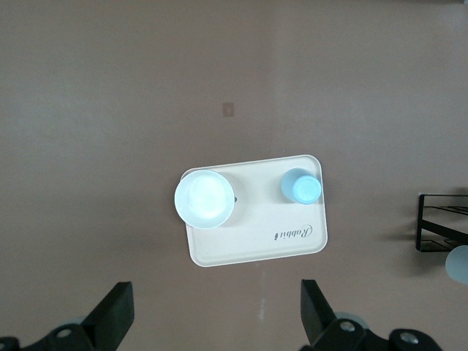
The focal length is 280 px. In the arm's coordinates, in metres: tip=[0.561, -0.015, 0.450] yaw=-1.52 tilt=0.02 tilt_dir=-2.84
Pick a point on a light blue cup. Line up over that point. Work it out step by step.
Light blue cup: pixel (301, 188)
Spot straight below the gripper: (230, 187)
Gap right in the image ≈ 0.132 m
Gap up in the image ≈ 0.002 m
Image right, in the arm's axes = (cos(yaw), sin(yaw)) = (cos(-1.52), sin(-1.52)) = (0.051, -0.999)
Image up, in the arm's axes = (-sin(yaw), cos(yaw)) = (0.999, 0.051)
Move = gap right × image right + gap up × image up = 0.132 × (0.051, -0.999) + 0.002 × (0.999, 0.051) = (0.009, -0.132) m
Goal = tip + move = (0.561, -0.015) + (0.009, -0.132) = (0.570, -0.147) m
Length of the move = √(0.009² + (-0.132)²) = 0.132 m
Lined up to begin with (within 0.02 m)? 0.132 ≥ 0.02, so no
